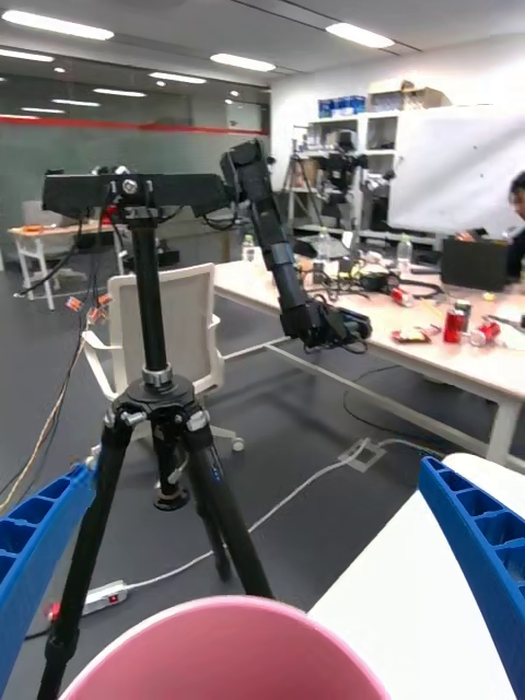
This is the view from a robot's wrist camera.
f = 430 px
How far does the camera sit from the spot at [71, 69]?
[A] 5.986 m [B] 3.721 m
[A]
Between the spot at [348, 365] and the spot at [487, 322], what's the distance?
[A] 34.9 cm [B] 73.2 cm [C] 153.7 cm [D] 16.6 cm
[C]
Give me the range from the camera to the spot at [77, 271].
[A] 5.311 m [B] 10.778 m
[A]
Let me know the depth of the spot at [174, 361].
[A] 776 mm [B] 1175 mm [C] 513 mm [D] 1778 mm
[D]
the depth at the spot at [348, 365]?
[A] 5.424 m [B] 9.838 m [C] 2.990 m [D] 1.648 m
[C]
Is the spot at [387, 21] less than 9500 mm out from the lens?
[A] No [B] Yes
[B]
